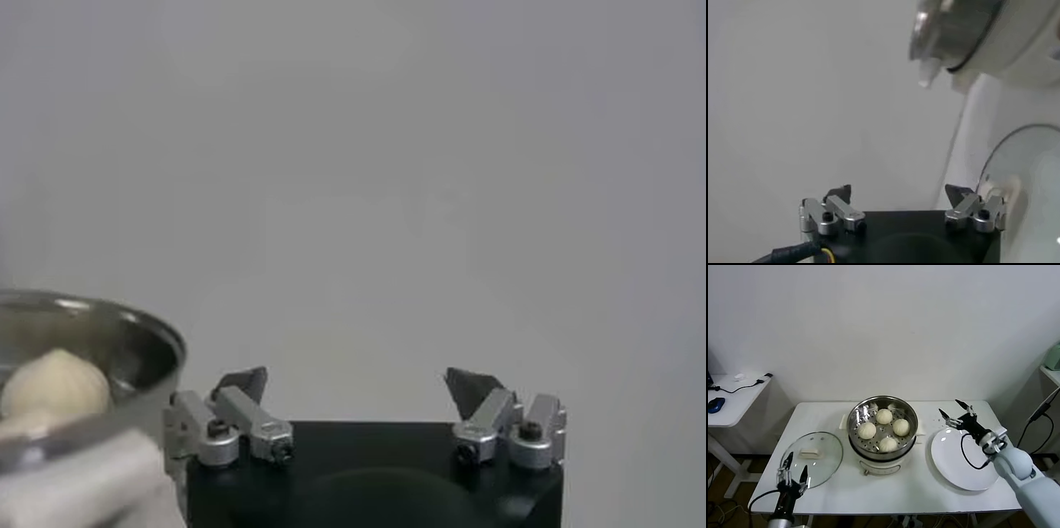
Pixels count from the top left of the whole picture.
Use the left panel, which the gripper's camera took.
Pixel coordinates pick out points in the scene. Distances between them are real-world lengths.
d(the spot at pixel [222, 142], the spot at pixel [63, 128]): 349 mm
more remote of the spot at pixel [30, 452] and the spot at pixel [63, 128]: the spot at pixel [63, 128]
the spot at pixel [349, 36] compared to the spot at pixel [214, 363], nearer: the spot at pixel [349, 36]
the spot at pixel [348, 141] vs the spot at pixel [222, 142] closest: the spot at pixel [348, 141]
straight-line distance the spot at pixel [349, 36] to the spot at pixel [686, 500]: 558 mm
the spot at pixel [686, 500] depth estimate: 407 mm
